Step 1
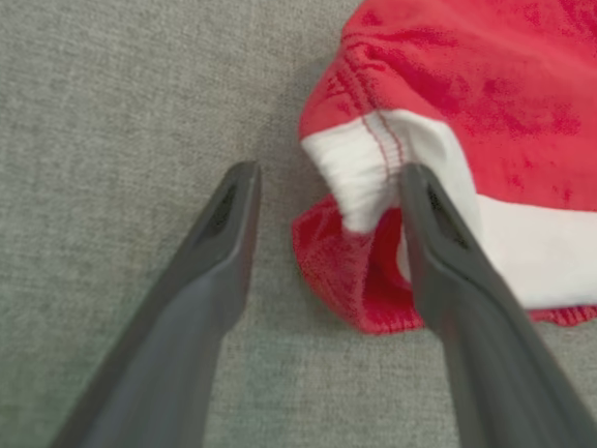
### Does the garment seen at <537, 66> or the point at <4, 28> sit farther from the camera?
Farther: the garment seen at <537, 66>

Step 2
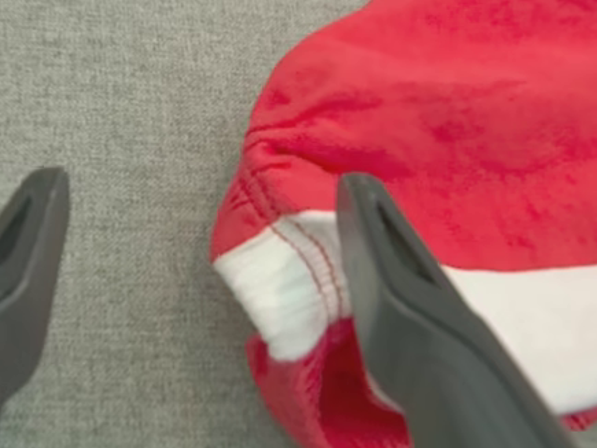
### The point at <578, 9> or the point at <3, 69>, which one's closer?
The point at <3, 69>, I think.

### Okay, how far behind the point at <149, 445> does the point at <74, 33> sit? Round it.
3 cm behind.

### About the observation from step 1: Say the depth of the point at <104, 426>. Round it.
Roughly 7 cm.

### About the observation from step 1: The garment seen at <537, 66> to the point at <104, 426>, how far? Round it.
Around 13 cm, point to point.

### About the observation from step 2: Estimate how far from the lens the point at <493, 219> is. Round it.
About 15 cm from the camera.

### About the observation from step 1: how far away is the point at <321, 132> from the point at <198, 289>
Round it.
They're about 4 cm apart.

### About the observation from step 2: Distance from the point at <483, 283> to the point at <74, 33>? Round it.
It comes to 11 cm.

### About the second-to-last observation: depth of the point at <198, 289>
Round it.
It's 8 cm away.

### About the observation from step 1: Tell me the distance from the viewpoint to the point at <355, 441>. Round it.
13 cm from the camera.

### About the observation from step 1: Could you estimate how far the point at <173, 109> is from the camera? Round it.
Around 12 cm.

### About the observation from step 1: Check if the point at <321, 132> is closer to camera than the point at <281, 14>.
Yes

